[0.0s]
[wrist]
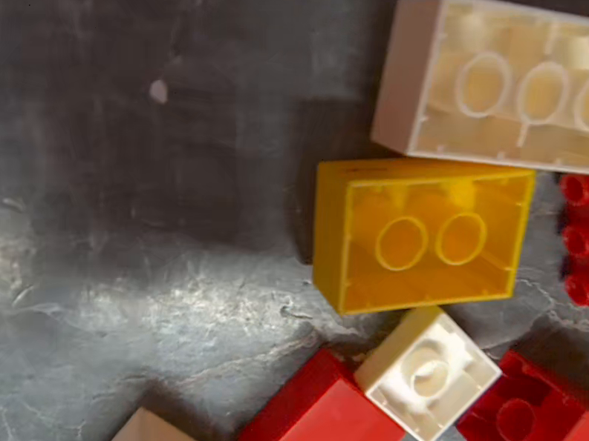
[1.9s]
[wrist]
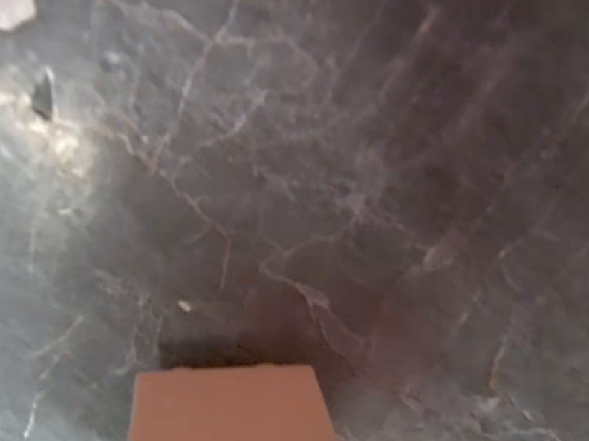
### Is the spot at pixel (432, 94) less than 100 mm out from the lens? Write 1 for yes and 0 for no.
1

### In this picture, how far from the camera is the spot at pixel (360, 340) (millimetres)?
96 mm.

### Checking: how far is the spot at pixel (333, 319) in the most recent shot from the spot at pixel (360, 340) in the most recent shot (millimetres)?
7 mm.

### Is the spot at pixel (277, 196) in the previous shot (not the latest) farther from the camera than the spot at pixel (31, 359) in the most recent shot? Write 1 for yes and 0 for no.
1

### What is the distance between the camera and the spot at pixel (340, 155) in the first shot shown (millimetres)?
137 mm.

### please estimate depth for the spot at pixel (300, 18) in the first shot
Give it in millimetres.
123 mm.

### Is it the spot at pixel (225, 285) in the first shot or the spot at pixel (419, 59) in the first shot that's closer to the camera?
The spot at pixel (419, 59) in the first shot.

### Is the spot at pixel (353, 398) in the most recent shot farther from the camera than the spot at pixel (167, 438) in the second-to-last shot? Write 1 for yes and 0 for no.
0

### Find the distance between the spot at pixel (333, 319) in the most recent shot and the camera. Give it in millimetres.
94 mm.

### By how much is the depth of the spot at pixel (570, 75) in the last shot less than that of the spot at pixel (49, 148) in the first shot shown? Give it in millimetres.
31 mm.

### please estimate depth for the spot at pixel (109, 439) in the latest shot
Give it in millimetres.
98 mm.

